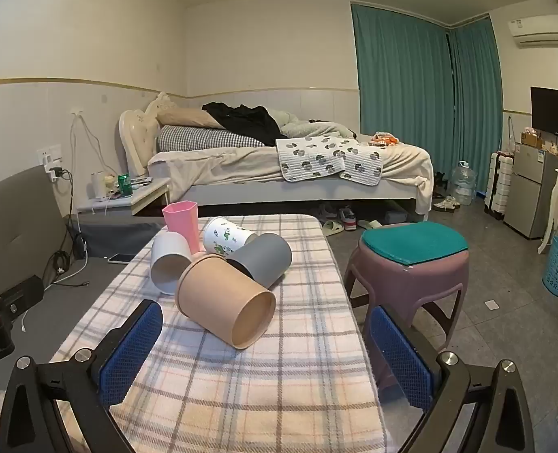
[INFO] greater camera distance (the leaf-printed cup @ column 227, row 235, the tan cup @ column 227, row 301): the leaf-printed cup
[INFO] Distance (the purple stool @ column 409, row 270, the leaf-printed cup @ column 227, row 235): 375mm
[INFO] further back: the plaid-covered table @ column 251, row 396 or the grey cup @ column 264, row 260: the grey cup
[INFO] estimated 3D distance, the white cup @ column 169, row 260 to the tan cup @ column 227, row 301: 156mm
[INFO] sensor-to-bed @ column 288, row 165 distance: 1478mm
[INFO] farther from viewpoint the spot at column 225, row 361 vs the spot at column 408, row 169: the spot at column 408, row 169
